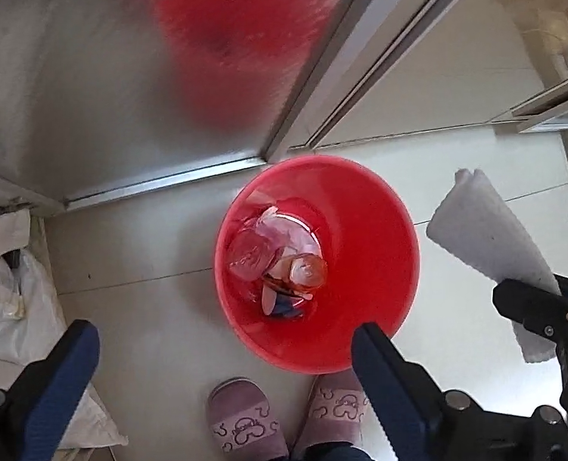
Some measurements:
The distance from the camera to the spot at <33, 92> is 17.0 cm.
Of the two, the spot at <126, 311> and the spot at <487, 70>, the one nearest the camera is the spot at <487, 70>.
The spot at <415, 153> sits 63.7 cm from the camera.
